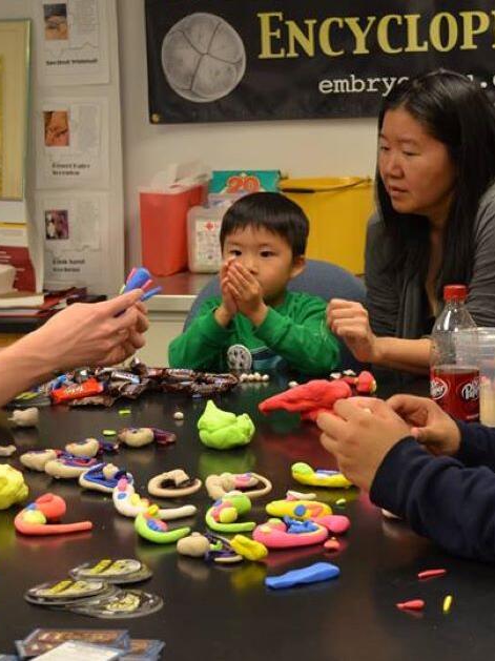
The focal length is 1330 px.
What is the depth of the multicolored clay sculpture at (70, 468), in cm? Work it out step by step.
Opposite edges: (47, 461), (95, 466)
Physical size ≈ 7.4 cm
Apparent size = sqrt((95 - 47)^2 + (466 - 461)^2) = 48 px
Depth = focal length * physical size / apparent size = 1330 * 7.4 / 48 = 205.0 cm
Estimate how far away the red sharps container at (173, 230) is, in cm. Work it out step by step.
Opposite edges: (172, 189), (172, 275)
Physical size ≈ 30.2 cm
Apparent size = 275 - 189 = 86 px
Depth = focal length * physical size / apparent size = 1330 * 30.2 / 86 = 467.0 cm
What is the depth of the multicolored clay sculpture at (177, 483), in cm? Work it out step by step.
Opposite edges: (147, 491), (201, 480)
Physical size ≈ 8.1 cm
Apparent size = sqrt((201 - 147)^2 + (491 - 480)^2) = 55 px
Depth = focal length * physical size / apparent size = 1330 * 8.1 / 55 = 195.9 cm
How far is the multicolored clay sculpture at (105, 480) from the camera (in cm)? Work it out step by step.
Opposite edges: (77, 479), (134, 479)
Physical size ≈ 8.4 cm
Apparent size = 134 - 77 = 57 px
Depth = focal length * physical size / apparent size = 1330 * 8.4 / 57 = 196.0 cm
